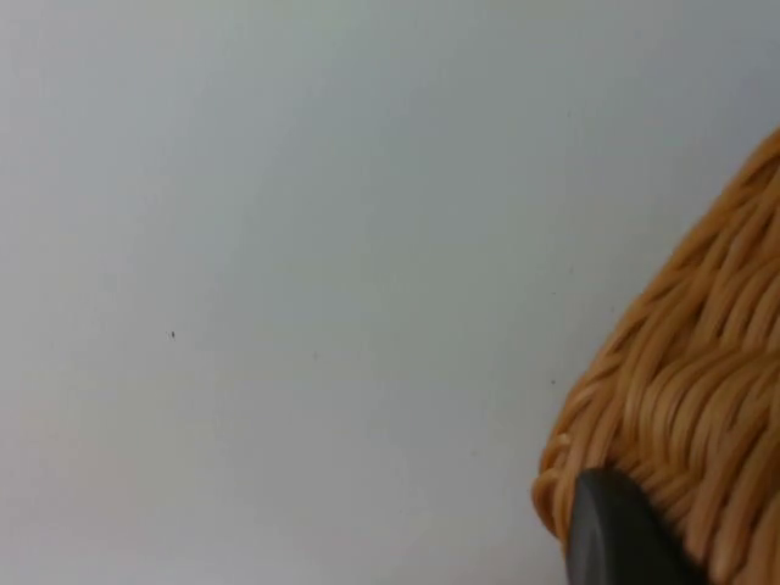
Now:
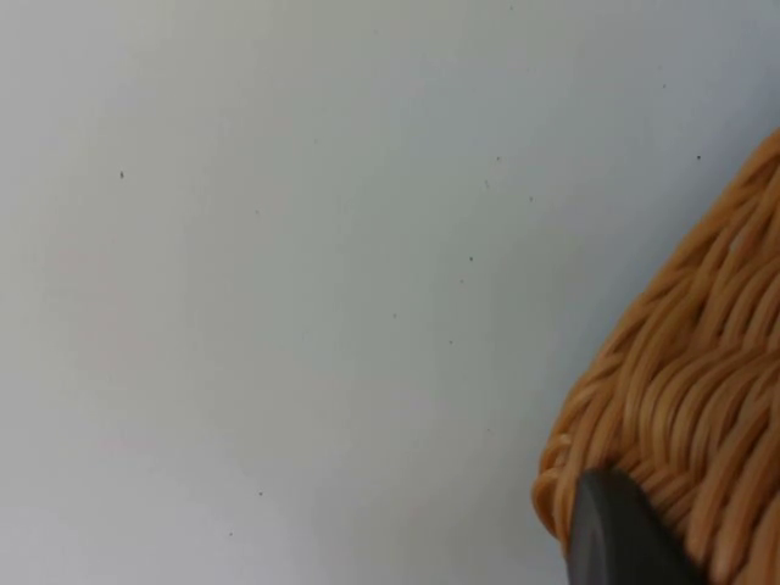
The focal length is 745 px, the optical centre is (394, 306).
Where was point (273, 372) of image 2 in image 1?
[345, 535]
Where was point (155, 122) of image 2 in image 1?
[205, 279]
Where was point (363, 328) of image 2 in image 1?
[442, 476]
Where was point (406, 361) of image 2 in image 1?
[494, 509]
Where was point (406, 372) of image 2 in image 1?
[496, 522]
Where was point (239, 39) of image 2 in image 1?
[287, 187]
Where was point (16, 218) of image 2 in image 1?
[65, 394]
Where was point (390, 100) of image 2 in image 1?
[449, 229]
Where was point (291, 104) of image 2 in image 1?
[345, 245]
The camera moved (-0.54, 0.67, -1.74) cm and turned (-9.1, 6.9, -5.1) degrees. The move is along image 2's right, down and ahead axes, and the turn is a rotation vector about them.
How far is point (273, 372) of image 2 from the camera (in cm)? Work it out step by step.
In image 1: (345, 535)
Lens distortion: small
Corrected for the turn = (345, 535) rotated by (9.1, -6.9, 5.1) degrees = (242, 404)
Parallax in y = 404 − 372 = 32 px
Pixels from centre = 404 − 306 = 98 px
Depth = (focal length × move down − pixels from centre × move ahead) ÷ parallax = (745 × 0.67 − 98 × (-1.74)) ÷ 32 = (499.15 − (-170.52)) ÷ 32 = 669.67 ÷ 32 = 20.9 cm
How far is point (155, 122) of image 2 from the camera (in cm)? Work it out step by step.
In image 1: (205, 279)
Lens distortion: small
Corrected for the turn = (205, 279) rotated by (9.1, -6.9, 5.1) degrees = (110, 133)
Parallax in x = 110 − 155 = -45 px
Pixels from centre = 110 − 394 = -284 px
Depth = (focal length × move right − pixels from centre × move ahead) ÷ parallax = (745 × (-0.54) − (-284) × (-1.74)) ÷ (-45) = (-402.3 − 494.16) ÷ (-45) = -896.46 ÷ (-45) = 19.9 cm
